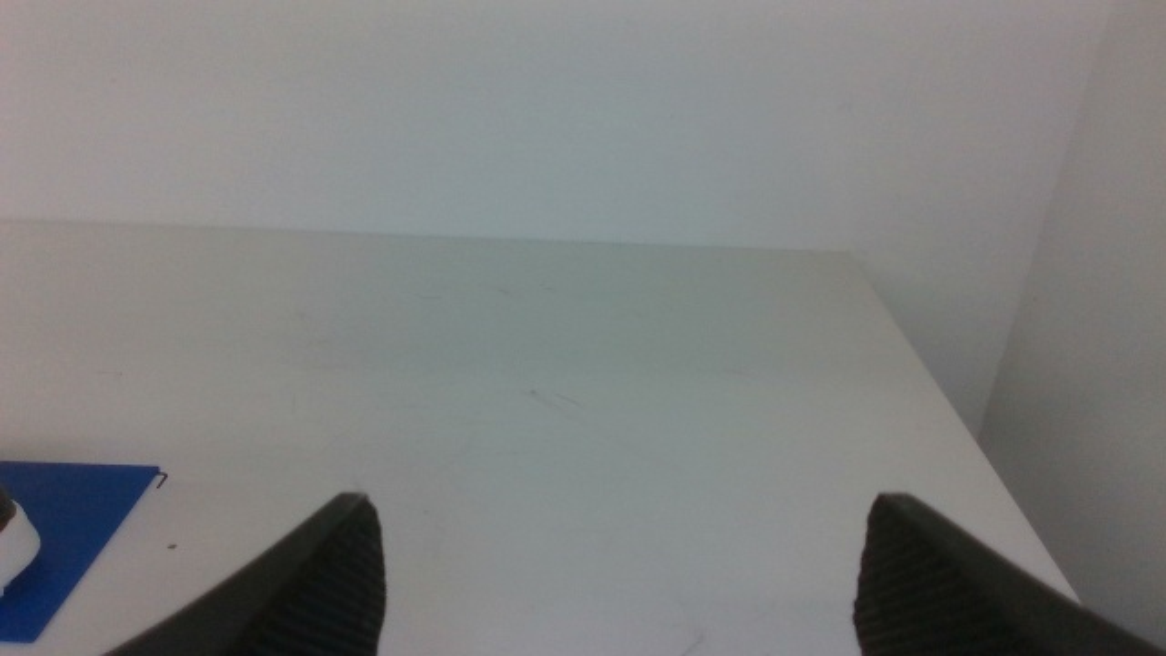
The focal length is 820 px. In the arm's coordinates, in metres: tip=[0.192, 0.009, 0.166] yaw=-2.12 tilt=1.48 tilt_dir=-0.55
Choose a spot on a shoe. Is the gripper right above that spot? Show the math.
Shoe: pixel (10, 536)
Spot straight below the gripper: below the image
Gap right in the image ≈ -0.221 m
Gap up in the image ≈ 0.153 m
Image right, in the arm's axes = (cos(yaw), sin(yaw)) = (cos(-2.12), sin(-2.12)) = (-0.522, -0.853)
Image up, in the arm's axes = (-sin(yaw), cos(yaw)) = (0.853, -0.522)
Move = gap right · image right + gap up · image up = -0.221 · (-0.522, -0.853) + 0.153 · (0.853, -0.522) = (0.246, 0.109) m
Goal = tip + move = (0.192, 0.009) + (0.246, 0.109) = (0.438, 0.118) m
Distance to move = √(0.246² + 0.109²) = 0.269 m
Lined up (within 0.02 m)? 0.269 ≥ 0.02, so no
